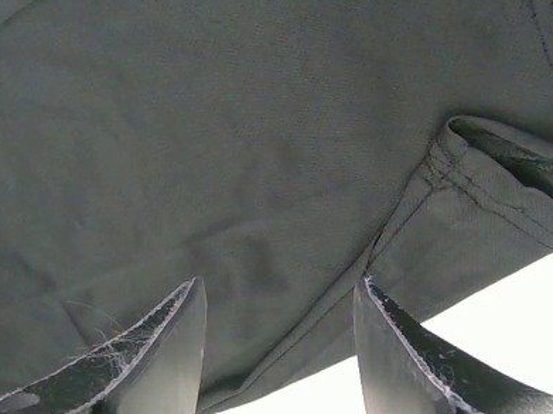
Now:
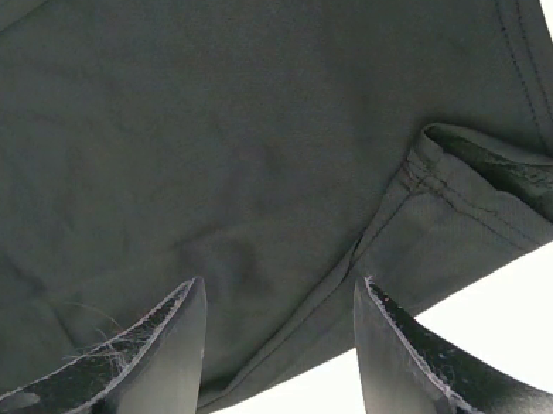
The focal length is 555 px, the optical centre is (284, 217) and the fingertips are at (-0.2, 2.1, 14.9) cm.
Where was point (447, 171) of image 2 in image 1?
[472, 166]
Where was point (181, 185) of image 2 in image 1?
[193, 180]
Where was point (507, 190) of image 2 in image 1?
[535, 186]
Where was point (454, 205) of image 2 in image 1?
[479, 202]
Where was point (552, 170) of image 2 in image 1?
out of view
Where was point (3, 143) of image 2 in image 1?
[10, 136]
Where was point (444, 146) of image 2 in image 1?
[469, 139]
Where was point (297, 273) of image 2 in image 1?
[314, 270]
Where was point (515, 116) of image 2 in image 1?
[545, 108]
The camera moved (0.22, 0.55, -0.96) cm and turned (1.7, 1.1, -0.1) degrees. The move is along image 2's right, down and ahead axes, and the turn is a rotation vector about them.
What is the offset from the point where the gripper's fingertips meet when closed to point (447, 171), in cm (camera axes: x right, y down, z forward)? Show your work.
Same point in image 1: (472, 166)
Lens distortion: small
With the camera's turn undone = (472, 166) rotated by (-1.7, -1.1, 0.1) degrees = (460, 183)
Disparity in x = 460 − 447 = 13 px
Pixels from centre = 460 − 284 = 176 px
Depth = (focal length × move right − pixels from centre × move ahead) ÷ disparity = (555 × 0.22 − 176 × (-0.96)) ÷ 13 = (122.1 − (-168.96)) ÷ 13 = 291.06 ÷ 13 = 22.4 cm
Right of the camera = (x − centre x) × depth ÷ focal length = (447 − 284) × 22.4 ÷ 555 = 6.6 cm
Down from the camera = (y − centre y) × depth ÷ focal length = (171 − 217) × 22.4 ÷ 555 = -1.9 cm
From the fingertips = (right, down, depth) − fingertips = (6.6, -1.9, 22.4) − (-0.2, 2.1, 14.9) = (6.8, -4.0, 7.5) cm
If I closed now, would that point be between the fingertips? no
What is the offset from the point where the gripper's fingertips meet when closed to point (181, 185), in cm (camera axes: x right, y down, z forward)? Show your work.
Same point in image 1: (193, 180)
Lens distortion: small
With the camera's turn undone = (193, 180) rotated by (-1.7, -1.1, 0.1) degrees = (182, 196)
Disparity in y = 196 − 185 = 11 px
Pixels from centre = 196 − 217 = -21 px
Depth = (focal length × move down − pixels from centre × move ahead) ÷ disparity = (555 × 0.55 − (-21) × (-0.96)) ÷ 11 = (305.25 − 20.16) ÷ 11 = 285.09 ÷ 11 = 25.9 cm
Right of the camera = (x − centre x) × depth ÷ focal length = (181 − 284) × 25.9 ÷ 555 = -4.8 cm
Down from the camera = (y − centre y) × depth ÷ focal length = (185 − 217) × 25.9 ÷ 555 = -1.5 cm
From the fingertips = (right, down, depth) − fingertips = (-4.8, -1.5, 25.9) − (-0.2, 2.1, 14.9) = (-4.6, -3.6, 11.0) cm
If I closed now, would that point be between the fingertips? no
